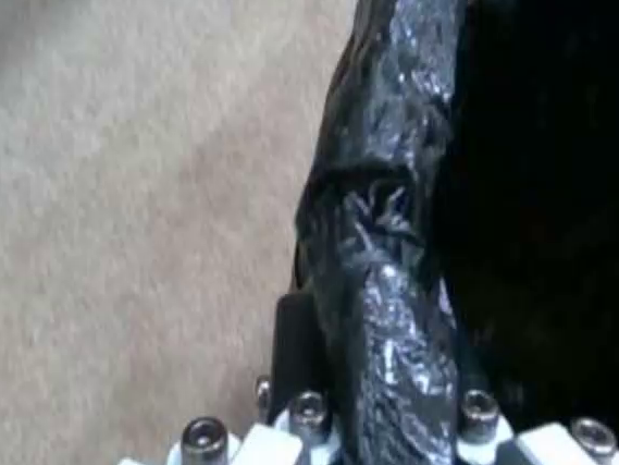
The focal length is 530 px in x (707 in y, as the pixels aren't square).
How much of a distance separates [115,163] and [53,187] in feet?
0.135

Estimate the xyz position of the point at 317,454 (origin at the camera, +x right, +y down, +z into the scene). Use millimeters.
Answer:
(1, 29, 92)

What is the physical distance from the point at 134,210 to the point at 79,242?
0.124 ft

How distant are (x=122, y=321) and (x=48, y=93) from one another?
0.447ft

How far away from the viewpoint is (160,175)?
1.216 ft

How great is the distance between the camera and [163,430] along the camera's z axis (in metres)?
0.317

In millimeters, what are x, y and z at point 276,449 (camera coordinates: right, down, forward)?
(-5, 26, 83)

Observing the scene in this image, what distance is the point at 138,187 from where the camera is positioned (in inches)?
14.34

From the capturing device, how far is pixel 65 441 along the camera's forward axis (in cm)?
30.4

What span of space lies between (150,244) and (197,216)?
0.115 feet

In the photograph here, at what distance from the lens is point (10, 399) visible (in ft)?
0.997

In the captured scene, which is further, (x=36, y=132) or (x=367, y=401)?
(x=36, y=132)

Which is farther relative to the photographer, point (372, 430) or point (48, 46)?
point (48, 46)

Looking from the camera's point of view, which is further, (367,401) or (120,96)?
(120,96)

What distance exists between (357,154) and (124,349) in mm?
262

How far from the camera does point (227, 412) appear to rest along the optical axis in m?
0.330

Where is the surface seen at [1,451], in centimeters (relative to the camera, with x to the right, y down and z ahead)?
(-17.6, 9.4, 29.4)

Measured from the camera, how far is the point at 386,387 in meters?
0.090

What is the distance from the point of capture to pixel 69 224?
344mm

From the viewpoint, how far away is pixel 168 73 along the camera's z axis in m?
0.398

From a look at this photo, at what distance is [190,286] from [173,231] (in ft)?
0.106
